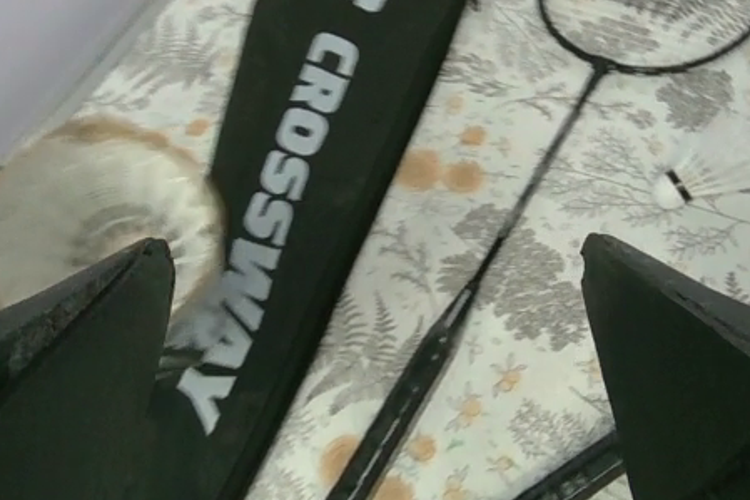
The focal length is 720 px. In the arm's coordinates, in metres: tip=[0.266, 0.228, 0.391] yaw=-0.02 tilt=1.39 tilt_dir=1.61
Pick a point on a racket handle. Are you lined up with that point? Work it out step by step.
Racket handle: at (592, 470)
Spot straight below the gripper: (557, 464)
Offset right in the image ≈ 0.022 m
Offset up in the image ≈ -0.007 m
Image right, in the arm's axes = (cos(yaw), sin(yaw)) = (cos(-0.02), sin(-0.02)) = (1.000, -0.020)
Image up, in the arm's axes = (-sin(yaw), cos(yaw)) = (0.020, 1.000)
Move = offset right × image right + offset up × image up = 0.022 × (1.000, -0.020) + (-0.007) × (0.020, 1.000) = (0.022, -0.007) m
Target = tip + move = (0.266, 0.228) + (0.022, -0.007) = (0.288, 0.221) m
Distance to move = √(0.022² + (-0.007)²) = 0.023 m
Lined up (within 0.02 m)? 0.023 ≥ 0.02, so no
